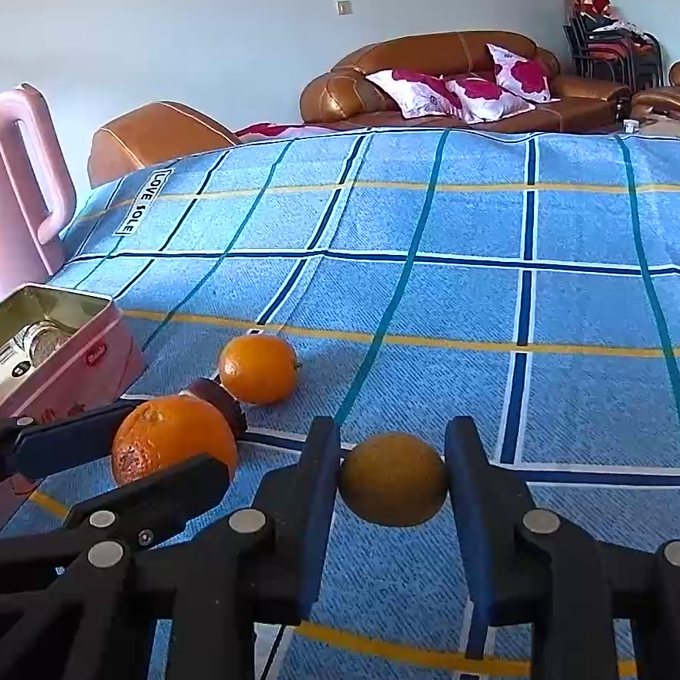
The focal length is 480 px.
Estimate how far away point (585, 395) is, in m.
0.203
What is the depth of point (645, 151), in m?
0.325
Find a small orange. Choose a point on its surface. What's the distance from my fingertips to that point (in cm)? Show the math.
Where the fingertips would meet: at (392, 438), depth ≈ 12.9 cm
Small orange: at (260, 366), depth ≈ 21.6 cm
Ahead = object depth - fingertip depth = 21.6 - 12.9 = 8.7 cm
Right of the fingertips ≈ -6.1 cm
Down from the fingertips ≈ -0.9 cm
Straight-line distance = √(ahead² + right² + down²) = √(8.7² + (-6.1)² + (-0.9)²) = 10.7 cm
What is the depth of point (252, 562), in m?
0.070
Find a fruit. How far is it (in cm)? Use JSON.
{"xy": [392, 481], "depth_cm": 10.5}
